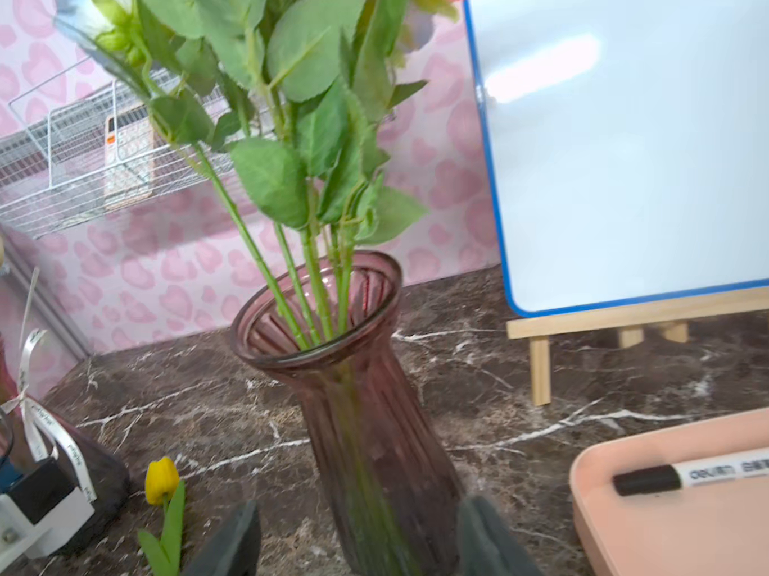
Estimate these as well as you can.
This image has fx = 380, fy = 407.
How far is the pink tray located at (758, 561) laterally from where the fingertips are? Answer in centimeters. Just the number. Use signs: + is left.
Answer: -24.0
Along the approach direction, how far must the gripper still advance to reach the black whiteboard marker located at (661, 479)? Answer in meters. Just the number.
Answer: 0.126
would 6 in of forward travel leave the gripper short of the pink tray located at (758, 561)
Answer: No.
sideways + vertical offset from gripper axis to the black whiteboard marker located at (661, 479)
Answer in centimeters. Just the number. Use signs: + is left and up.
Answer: (-21.5, -13.0)
